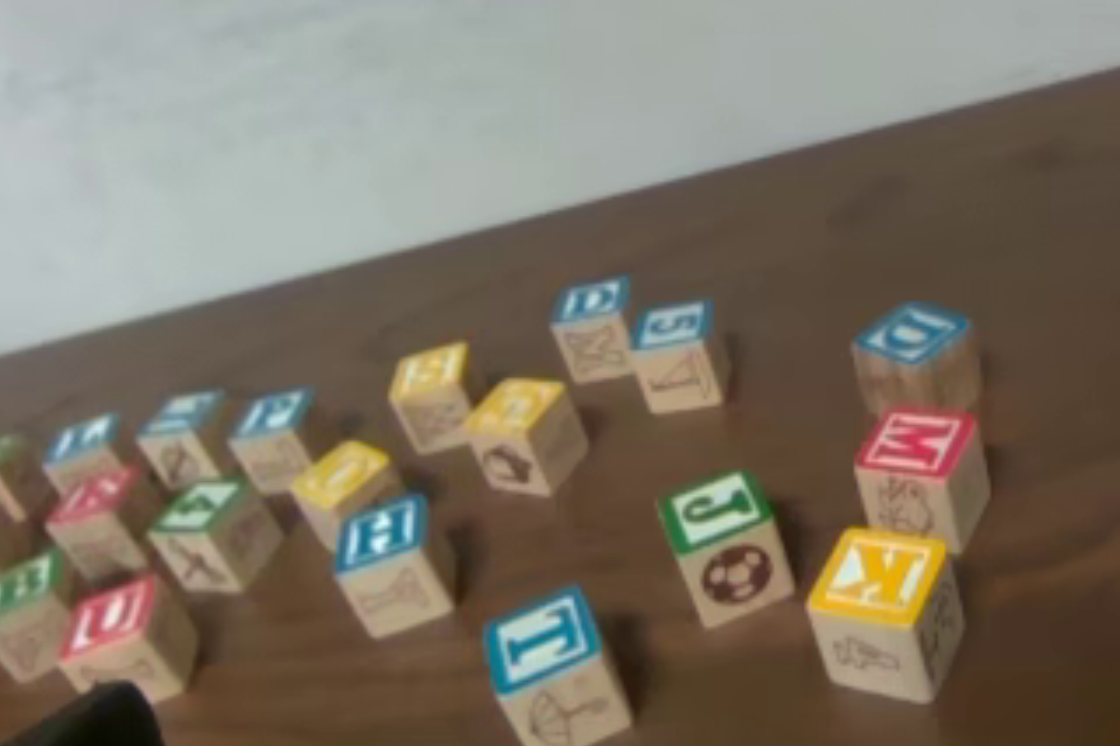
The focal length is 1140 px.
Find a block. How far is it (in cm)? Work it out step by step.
Position in the image: (880, 604)
Opposite edges: (870, 692), (901, 538)
Size in the image = sqrt((901 - 870)^2 + (692 - 538)^2) = 157 px
Actual size: about 4.2 cm
Depth = focal length * actual size / size in the image = 1140 * 4.2 / 157 = 30.5 cm
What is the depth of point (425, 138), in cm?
61.9
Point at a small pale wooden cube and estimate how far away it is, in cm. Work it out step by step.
Position in the image: (530, 443)
Opposite edges: (470, 437), (586, 437)
Size in the image = 586 - 470 = 116 px
Actual size: about 4.2 cm
Depth = focal length * actual size / size in the image = 1140 * 4.2 / 116 = 41.3 cm
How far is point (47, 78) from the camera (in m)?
0.60
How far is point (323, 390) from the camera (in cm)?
53.6
